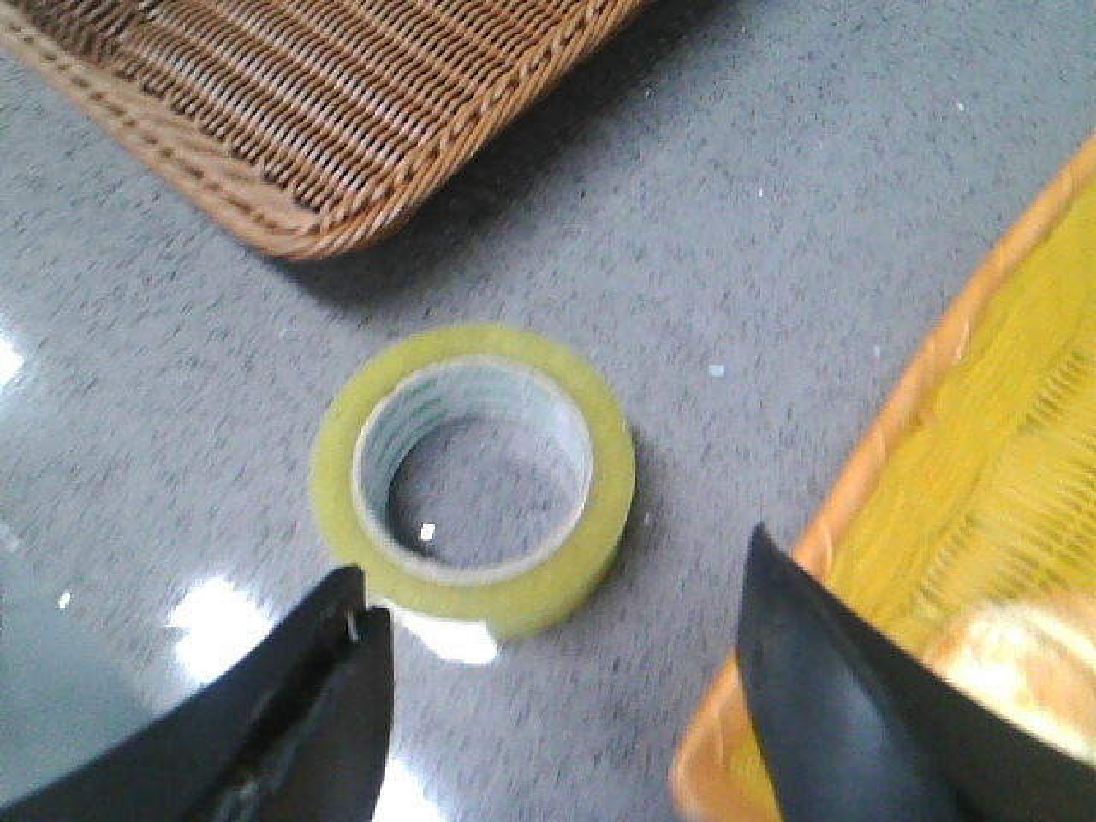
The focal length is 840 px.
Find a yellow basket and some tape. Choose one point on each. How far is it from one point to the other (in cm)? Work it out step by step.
Yellow basket: pixel (961, 506), depth ≈ 31.5 cm
Tape: pixel (439, 377), depth ≈ 30.6 cm
Offset in the image plane ≈ 19.8 cm
Depth offset = 31.5 - 30.6 = 0.9 cm
Straight-line distance = sqrt(offset in the image plane^2 + depth offset^2) = sqrt(19.8^2 + 0.9^2) = 19.8 cm
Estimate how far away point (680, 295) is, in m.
0.37
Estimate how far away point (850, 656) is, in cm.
8.4
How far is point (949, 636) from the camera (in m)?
0.26
